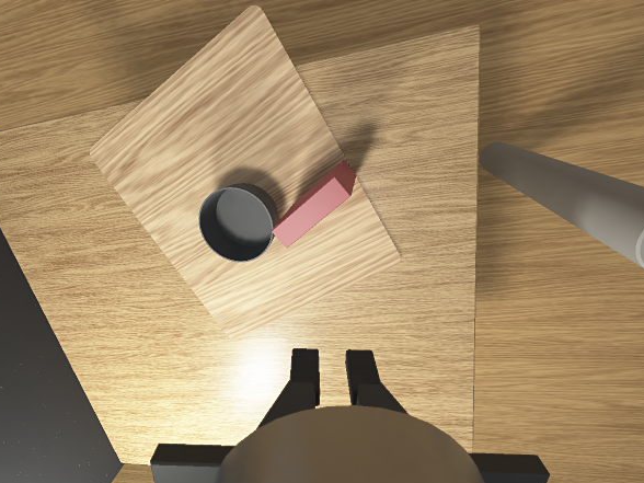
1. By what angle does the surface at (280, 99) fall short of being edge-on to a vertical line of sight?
90°.
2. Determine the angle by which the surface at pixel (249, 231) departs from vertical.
90°.
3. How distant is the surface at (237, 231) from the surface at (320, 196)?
209 mm.
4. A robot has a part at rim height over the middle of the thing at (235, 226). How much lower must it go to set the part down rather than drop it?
48 mm.
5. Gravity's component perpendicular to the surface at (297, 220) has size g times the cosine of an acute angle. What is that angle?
0°.
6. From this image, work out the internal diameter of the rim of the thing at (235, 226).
105 mm.
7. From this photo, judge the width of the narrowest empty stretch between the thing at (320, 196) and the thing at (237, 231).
21 mm.
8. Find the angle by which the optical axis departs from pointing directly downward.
22°.
